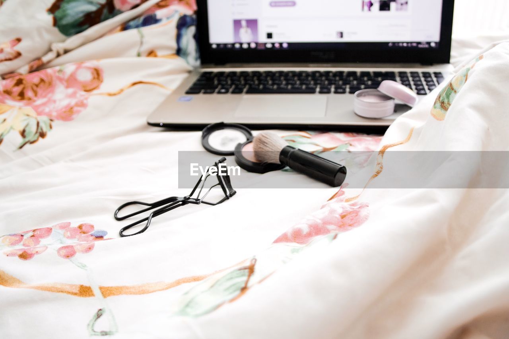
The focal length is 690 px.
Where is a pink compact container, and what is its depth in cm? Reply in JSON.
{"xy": [382, 99], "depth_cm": 75.7}
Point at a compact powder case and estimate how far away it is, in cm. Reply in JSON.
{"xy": [235, 145], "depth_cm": 72.1}
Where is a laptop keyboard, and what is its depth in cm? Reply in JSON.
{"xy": [308, 81], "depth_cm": 85.1}
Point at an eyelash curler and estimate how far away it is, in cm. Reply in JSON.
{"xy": [177, 200], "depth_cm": 61.4}
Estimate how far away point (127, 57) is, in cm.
87.2
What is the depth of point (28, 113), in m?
0.779
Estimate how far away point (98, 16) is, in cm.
89.9
